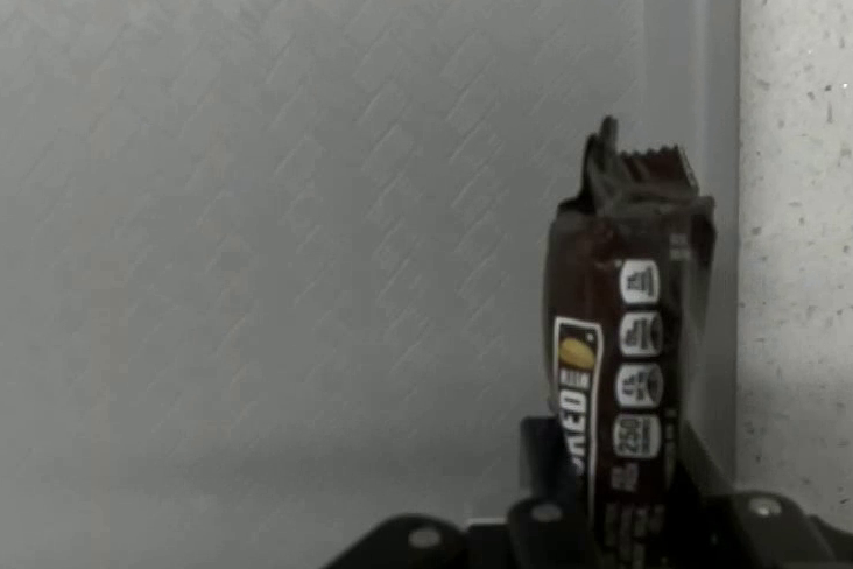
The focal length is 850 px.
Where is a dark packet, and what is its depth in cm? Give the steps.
Pixel: (634, 226)
Edges: (549, 374), (682, 389)
Apparent size = √((682 - 549)² + (389 - 374)²) = 134 px
Physical size ≈ 2.1 cm
Distance = focal length · physical size / apparent size = 850 · 2.1 / 134 = 13.3 cm
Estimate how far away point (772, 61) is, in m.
0.229
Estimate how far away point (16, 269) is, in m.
0.229
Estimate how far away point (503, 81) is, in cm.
22.3
